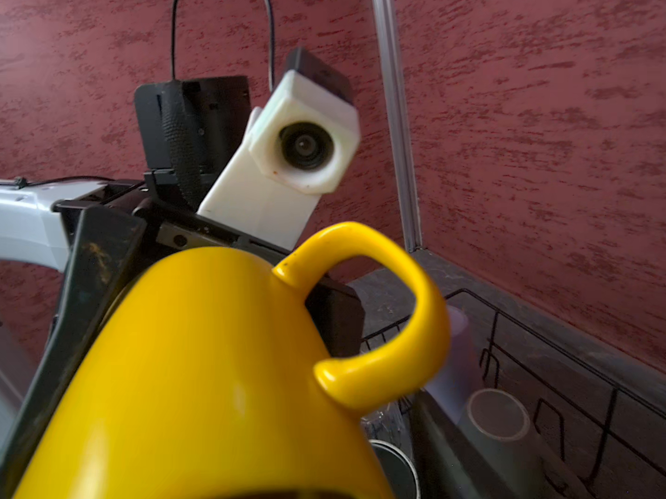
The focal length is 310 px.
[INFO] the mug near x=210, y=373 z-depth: 6.0 centimeters.
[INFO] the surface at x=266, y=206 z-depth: 14.4 centimeters.
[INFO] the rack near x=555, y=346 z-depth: 50.5 centimeters.
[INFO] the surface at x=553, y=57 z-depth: 43.6 centimeters.
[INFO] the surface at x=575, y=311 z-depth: 56.2 centimeters.
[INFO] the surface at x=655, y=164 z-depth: 39.0 centimeters.
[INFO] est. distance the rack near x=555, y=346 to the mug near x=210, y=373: 58.4 centimeters.
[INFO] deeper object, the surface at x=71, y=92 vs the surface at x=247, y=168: The surface at x=71, y=92.
